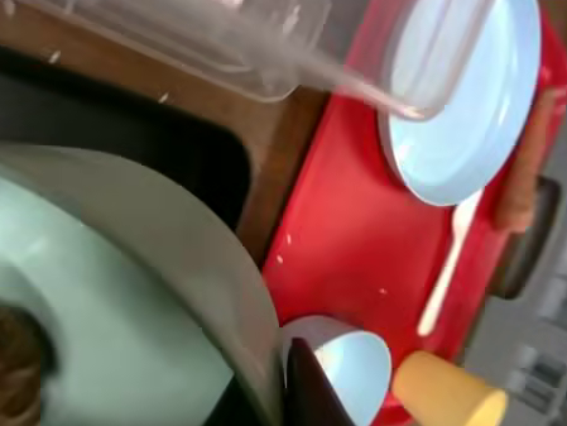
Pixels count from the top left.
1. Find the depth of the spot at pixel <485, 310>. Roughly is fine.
about 49 centimeters
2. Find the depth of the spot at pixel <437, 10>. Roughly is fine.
about 16 centimeters
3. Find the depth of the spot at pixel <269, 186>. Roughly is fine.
about 26 centimeters
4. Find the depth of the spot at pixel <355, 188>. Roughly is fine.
about 30 centimeters
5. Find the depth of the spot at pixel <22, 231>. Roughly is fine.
about 12 centimeters
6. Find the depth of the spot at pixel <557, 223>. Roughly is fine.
about 45 centimeters
